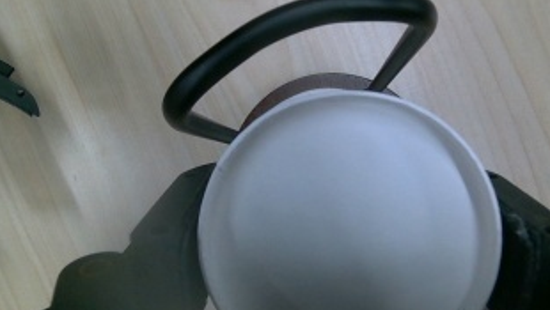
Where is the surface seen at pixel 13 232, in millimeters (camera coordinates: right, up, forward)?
(-148, -44, 226)

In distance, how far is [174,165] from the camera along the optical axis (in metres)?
0.216

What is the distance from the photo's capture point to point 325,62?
20.6 centimetres

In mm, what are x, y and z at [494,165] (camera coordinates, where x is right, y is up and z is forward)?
(118, -6, 199)

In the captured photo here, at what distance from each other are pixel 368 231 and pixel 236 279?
0.086 feet

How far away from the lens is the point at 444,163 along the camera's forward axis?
7.0 centimetres

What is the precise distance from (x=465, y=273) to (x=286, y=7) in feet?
0.207

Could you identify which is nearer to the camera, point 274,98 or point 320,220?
point 320,220

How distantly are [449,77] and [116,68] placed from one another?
18.0 centimetres

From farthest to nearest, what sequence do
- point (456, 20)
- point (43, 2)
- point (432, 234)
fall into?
1. point (43, 2)
2. point (456, 20)
3. point (432, 234)

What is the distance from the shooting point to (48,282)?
0.225 meters

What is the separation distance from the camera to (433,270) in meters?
0.069

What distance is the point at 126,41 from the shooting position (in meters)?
0.216

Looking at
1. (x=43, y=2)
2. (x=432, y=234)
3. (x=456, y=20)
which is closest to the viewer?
(x=432, y=234)

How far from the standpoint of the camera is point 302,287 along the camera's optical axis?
7.1cm

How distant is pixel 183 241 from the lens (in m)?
0.073

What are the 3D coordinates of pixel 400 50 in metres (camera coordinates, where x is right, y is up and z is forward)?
(0.037, 0.031, 0.113)

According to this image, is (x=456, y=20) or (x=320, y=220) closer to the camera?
(x=320, y=220)

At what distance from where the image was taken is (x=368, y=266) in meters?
0.070

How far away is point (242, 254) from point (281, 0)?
0.553ft

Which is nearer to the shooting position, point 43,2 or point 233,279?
point 233,279

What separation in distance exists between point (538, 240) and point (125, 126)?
20.2 centimetres
